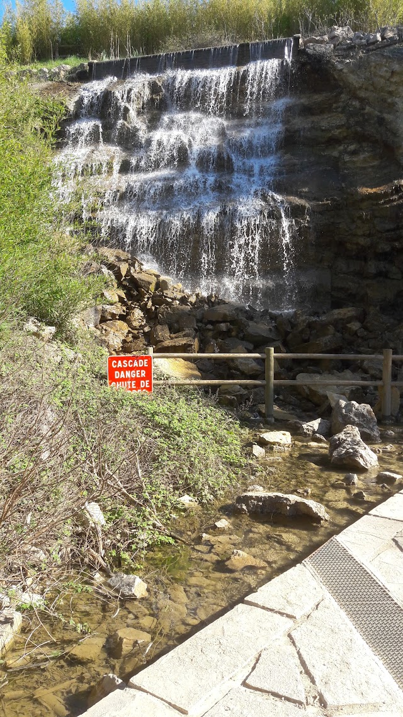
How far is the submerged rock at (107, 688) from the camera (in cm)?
235.8
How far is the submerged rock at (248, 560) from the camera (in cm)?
358.4
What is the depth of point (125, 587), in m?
3.18
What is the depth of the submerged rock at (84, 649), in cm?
270.1
